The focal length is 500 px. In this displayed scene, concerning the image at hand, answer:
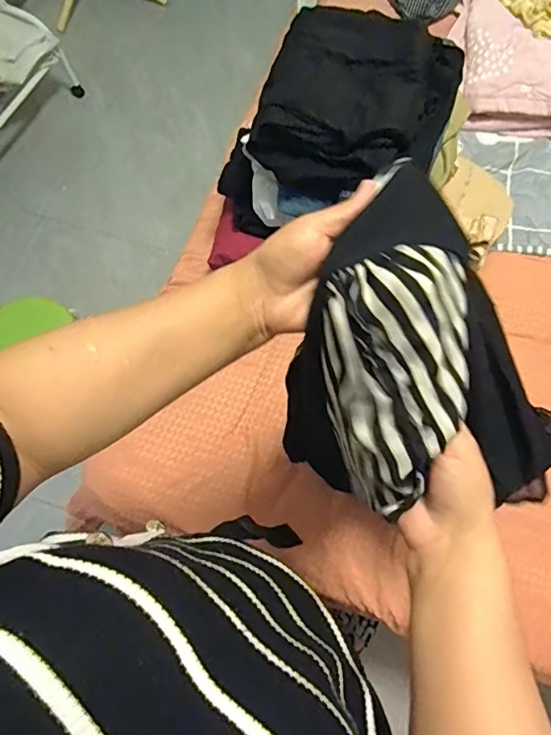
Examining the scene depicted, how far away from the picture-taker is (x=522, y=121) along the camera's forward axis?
103.0cm

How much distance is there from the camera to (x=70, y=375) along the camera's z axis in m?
0.326

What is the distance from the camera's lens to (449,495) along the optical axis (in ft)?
1.077

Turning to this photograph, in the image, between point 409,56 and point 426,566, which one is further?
point 409,56

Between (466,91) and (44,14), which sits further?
(44,14)

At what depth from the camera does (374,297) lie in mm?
311

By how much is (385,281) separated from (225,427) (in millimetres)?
618

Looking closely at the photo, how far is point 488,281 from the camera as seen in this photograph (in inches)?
37.32

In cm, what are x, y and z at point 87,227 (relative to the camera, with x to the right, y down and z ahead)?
(-61.6, -46.2, 167.2)

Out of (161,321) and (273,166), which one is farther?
(273,166)

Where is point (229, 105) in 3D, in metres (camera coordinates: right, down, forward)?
(-0.170, -0.988, 1.862)

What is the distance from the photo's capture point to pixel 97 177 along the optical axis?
1.785 m

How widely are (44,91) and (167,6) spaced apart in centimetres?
64.4

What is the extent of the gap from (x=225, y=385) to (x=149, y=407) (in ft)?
1.809

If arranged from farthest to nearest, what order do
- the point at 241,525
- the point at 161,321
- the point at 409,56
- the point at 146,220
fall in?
the point at 146,220, the point at 409,56, the point at 241,525, the point at 161,321

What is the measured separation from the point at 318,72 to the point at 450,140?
27.0 centimetres

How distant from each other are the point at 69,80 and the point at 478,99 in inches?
60.48

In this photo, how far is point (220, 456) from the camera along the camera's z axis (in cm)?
86.2

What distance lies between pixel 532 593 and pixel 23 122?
213.8 cm

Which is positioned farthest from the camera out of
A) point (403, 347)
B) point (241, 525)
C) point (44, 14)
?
point (44, 14)

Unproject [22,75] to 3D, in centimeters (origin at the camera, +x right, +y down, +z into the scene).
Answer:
(-80.0, -92.6, 159.9)

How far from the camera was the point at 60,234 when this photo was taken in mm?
1680

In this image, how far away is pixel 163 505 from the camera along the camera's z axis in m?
0.828
